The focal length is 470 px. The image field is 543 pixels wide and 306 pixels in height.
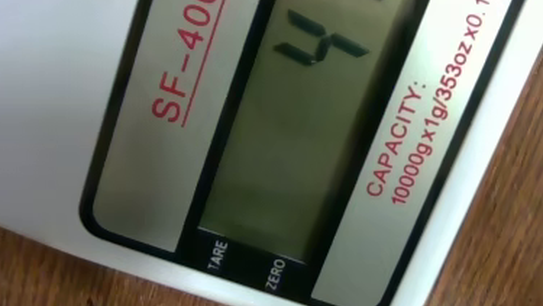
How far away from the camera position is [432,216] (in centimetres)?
7.7

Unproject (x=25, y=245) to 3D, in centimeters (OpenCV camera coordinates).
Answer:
(-5.4, 2.1, 11.2)

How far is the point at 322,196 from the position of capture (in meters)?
0.079

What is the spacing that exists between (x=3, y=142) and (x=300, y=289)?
5.4 cm

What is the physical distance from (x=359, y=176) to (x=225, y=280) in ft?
0.097

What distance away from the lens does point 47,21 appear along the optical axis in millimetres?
77

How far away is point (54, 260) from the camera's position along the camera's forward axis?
0.111m

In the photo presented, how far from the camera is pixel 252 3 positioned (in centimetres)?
7.5

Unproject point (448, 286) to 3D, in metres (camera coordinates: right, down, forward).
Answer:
(0.037, 0.028, 0.094)

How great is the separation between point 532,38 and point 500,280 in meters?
0.050

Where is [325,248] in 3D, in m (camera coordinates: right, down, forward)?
(0.009, 0.017, 0.080)

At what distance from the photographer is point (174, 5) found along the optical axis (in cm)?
7.5

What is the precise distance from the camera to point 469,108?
2.90 inches

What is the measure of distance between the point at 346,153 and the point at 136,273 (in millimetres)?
41

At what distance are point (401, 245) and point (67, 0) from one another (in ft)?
0.215

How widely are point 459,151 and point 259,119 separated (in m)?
0.033

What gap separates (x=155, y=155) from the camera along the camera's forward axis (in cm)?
7.9

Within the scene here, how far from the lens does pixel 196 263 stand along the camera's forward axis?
8.2cm
